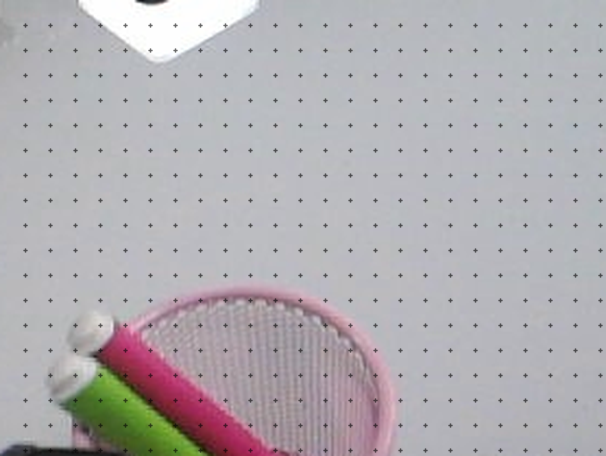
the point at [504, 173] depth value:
0.487 meters
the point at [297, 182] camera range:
0.486 meters
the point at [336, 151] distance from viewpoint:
0.499 meters
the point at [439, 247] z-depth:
0.459 meters
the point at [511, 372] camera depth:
0.418 meters
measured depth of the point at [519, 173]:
0.487 meters
